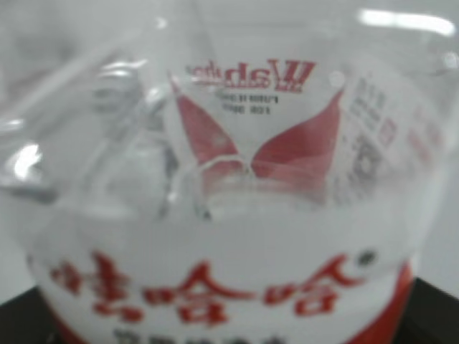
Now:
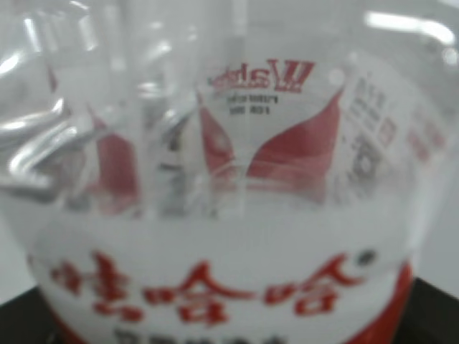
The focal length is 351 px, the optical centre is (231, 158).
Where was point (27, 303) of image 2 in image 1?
on the gripper
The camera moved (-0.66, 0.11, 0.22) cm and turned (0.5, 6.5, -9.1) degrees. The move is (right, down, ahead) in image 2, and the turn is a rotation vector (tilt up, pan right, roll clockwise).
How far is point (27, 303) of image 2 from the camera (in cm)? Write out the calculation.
Match in image 1: it moves with the camera, so can't triangulate
Estimated depth ≈ 6.9 cm
